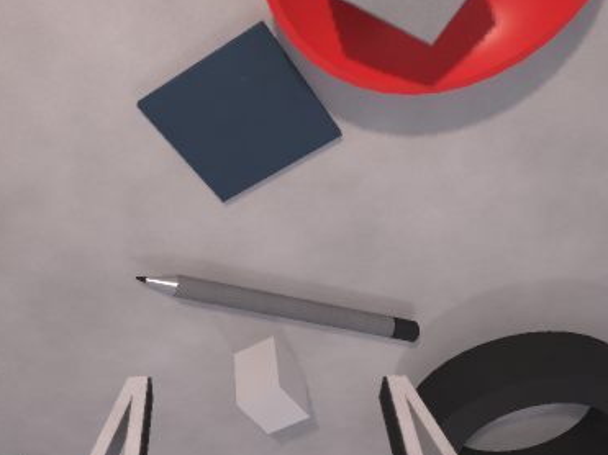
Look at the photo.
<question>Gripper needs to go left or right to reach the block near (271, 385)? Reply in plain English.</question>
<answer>The block near (271, 385) lies to the gripper's right.</answer>
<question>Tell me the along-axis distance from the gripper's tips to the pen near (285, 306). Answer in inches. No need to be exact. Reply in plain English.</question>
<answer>The axial distance from the jaws to the pen near (285, 306) is 4 in.</answer>
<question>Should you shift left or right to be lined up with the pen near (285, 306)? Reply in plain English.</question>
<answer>Aligning the TCP with the pen near (285, 306) requires a shift to the right.</answer>
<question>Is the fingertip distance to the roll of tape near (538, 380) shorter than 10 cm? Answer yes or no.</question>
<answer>No.</answer>
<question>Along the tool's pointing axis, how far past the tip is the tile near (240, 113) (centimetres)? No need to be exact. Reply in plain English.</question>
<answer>Moving straight along its axis, the tool tip reaches the level of the tile near (240, 113) after 11 cm.</answer>
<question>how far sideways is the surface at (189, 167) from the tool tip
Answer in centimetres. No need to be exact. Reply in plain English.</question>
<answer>The side-to-side move that centers the gripper on the surface at (189, 167) is 2 cm to the left.</answer>
